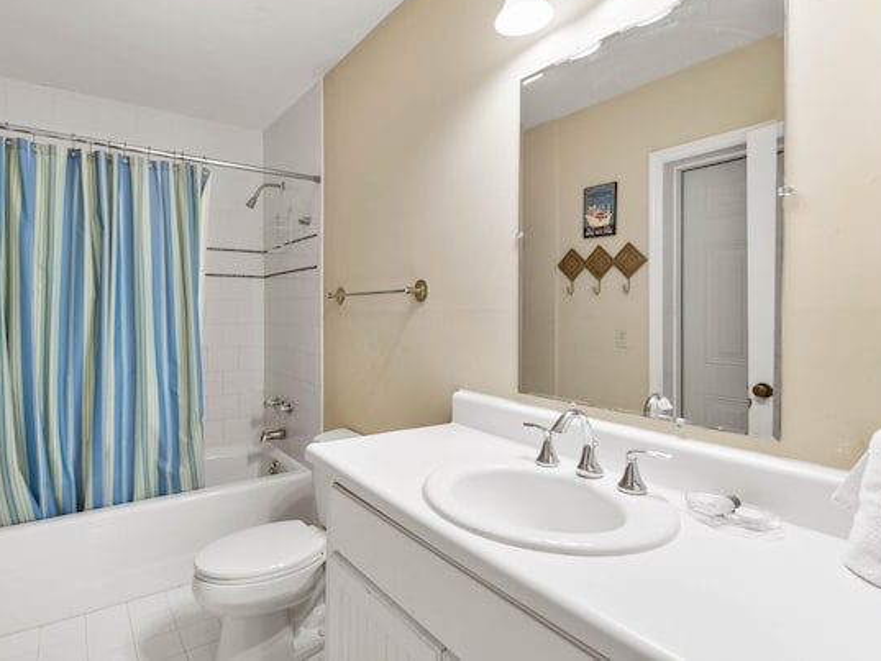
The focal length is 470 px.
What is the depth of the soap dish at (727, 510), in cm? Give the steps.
Edges: (686, 506), (778, 519)
Physical size: about 14.8 cm
Size in pixels = sqrt((778 - 686)^2 + (519 - 506)^2) = 93 px
Distance from the camera = focal length * physical size / size in pixels = 470 * 14.8 / 93 = 74.8 cm
